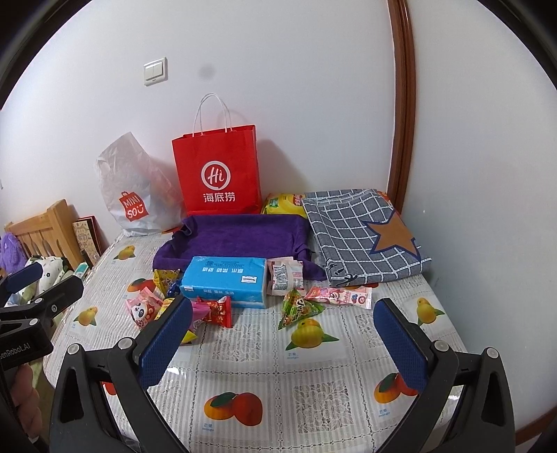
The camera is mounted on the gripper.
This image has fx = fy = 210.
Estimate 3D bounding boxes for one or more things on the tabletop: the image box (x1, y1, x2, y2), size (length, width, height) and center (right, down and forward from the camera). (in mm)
- green snack packet: [278, 289, 324, 330]; [88, 31, 55]; [35, 132, 337] mm

